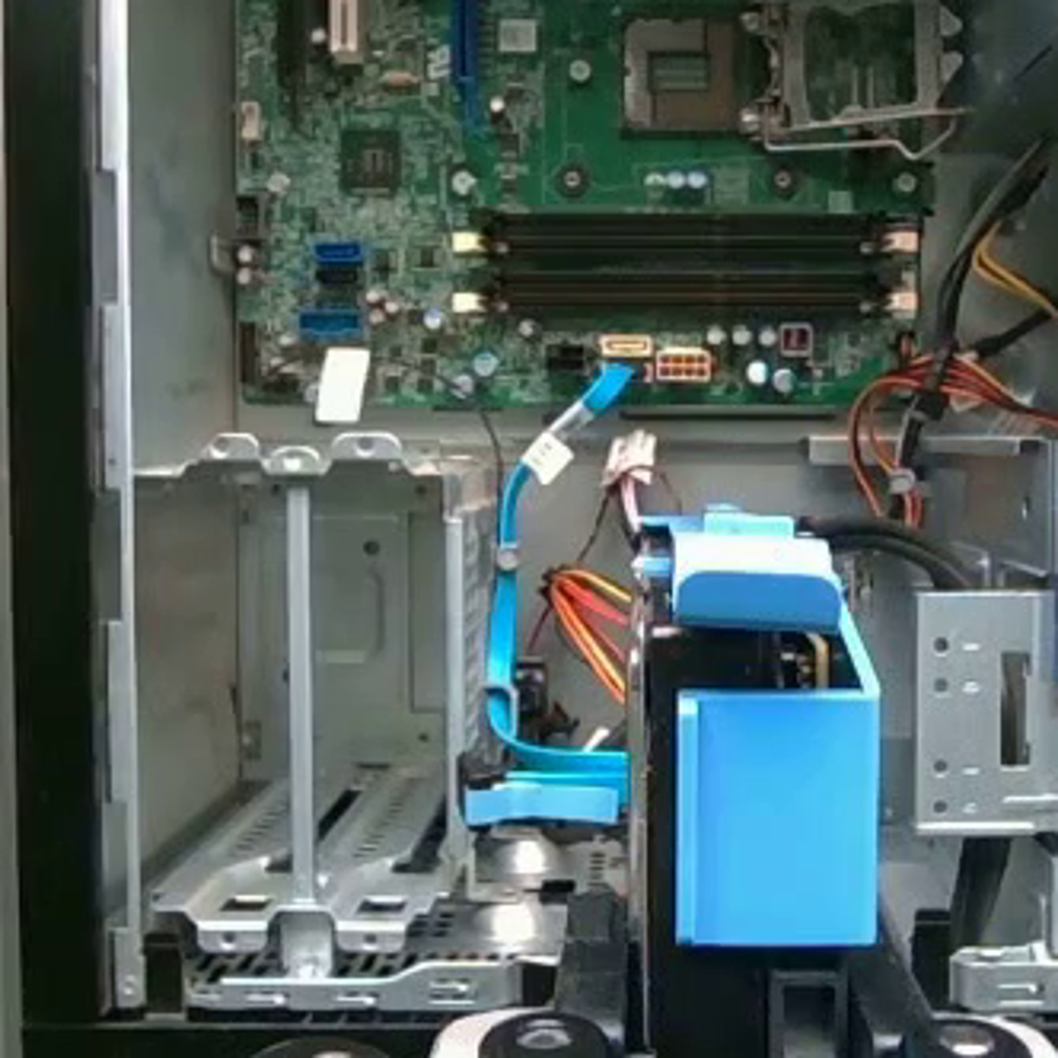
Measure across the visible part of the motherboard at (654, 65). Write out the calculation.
True span ≈ 24.7 cm
Edges: (241, 50), (951, 76)
Span in the image = √((951 - 241)² + (76 - 50)²) = 710 px
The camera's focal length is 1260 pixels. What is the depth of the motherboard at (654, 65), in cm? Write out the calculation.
Distance = focal length × true span / span in the image = 1260 × 24.7 / 710 = 43.8 cm
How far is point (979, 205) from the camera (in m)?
0.46
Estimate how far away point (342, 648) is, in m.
0.47
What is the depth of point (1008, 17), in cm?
36.9
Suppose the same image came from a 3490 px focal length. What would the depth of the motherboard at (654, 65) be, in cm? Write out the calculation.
Distance = focal length × true span / span in the image = 3490 × 24.7 / 710 = 121.4 cm
